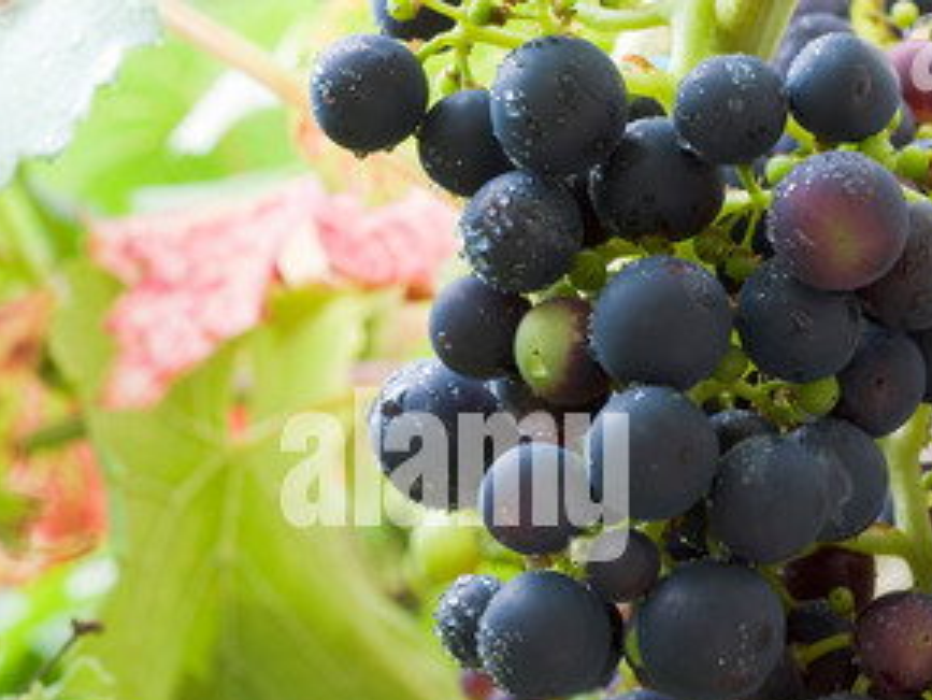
How much is the width of the dark purple grape seen at (433, 433), in cm?
About 1.5 cm.
Depth-wise, the red autumn leaf seen at (246, 266) or the dark purple grape seen at (433, 433): which comes first?
The dark purple grape.
